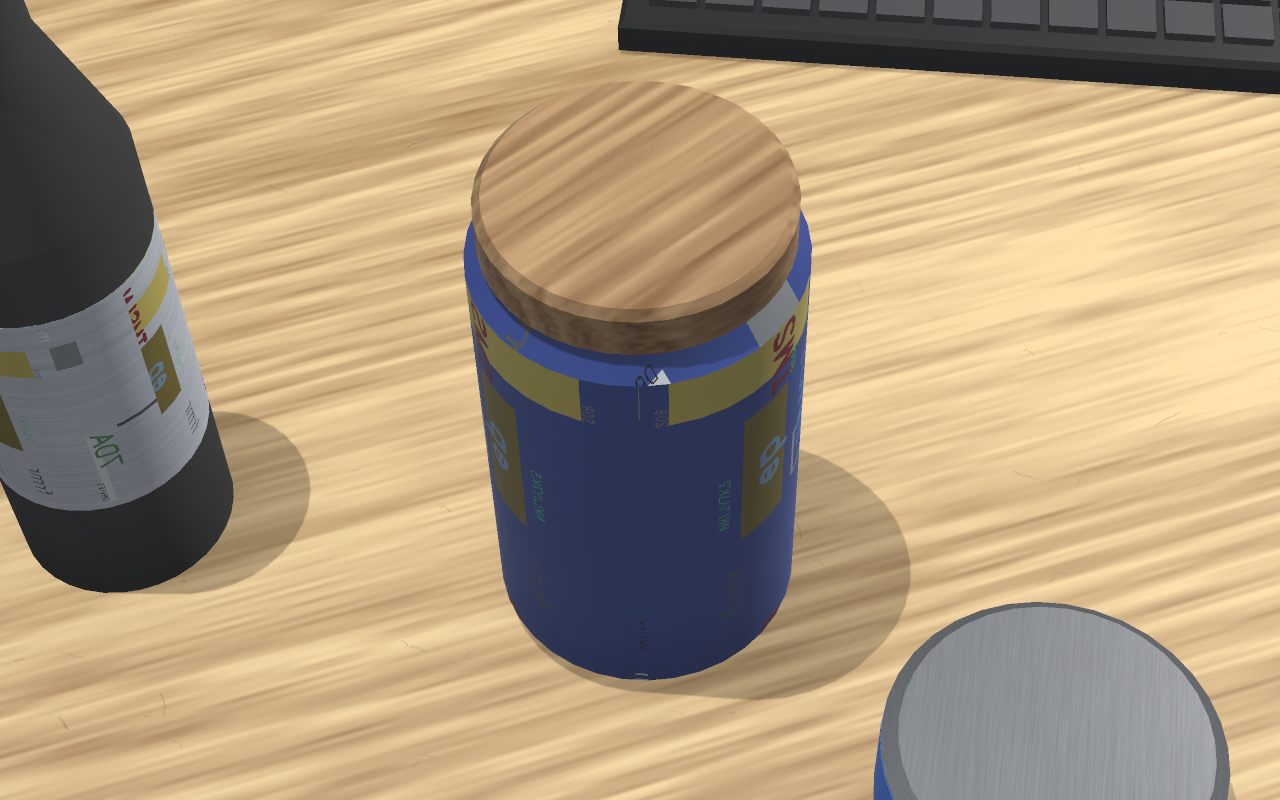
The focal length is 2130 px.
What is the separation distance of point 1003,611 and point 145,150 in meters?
0.329

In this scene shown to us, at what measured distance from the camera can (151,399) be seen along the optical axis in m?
0.544

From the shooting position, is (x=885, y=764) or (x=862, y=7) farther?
(x=862, y=7)

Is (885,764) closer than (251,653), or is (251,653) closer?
(885,764)

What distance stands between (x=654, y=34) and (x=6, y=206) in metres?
0.289

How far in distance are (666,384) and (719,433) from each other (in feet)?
0.087

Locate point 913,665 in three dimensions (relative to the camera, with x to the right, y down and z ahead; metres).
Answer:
(0.069, 0.067, 0.536)

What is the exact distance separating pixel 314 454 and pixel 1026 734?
22.4 centimetres

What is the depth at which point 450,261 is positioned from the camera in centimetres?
66.8

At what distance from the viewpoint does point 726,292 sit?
0.458 m

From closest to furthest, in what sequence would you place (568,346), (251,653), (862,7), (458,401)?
(568,346) → (251,653) → (458,401) → (862,7)

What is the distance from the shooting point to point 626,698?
570mm

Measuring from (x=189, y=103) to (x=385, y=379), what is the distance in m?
0.140

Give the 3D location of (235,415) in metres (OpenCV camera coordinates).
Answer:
(-0.120, 0.005, 0.632)

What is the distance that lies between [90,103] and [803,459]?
0.232m

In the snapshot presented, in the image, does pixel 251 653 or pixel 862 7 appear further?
pixel 862 7

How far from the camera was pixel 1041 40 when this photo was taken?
0.704 metres

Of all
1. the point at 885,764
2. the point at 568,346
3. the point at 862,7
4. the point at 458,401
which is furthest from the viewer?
the point at 862,7

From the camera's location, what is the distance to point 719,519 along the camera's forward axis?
516 mm

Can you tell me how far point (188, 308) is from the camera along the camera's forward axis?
2.159ft

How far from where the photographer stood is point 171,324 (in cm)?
54.1

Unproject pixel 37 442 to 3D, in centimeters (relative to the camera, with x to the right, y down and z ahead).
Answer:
(-15.2, 1.1, 54.0)

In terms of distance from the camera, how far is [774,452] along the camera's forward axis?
1.685ft
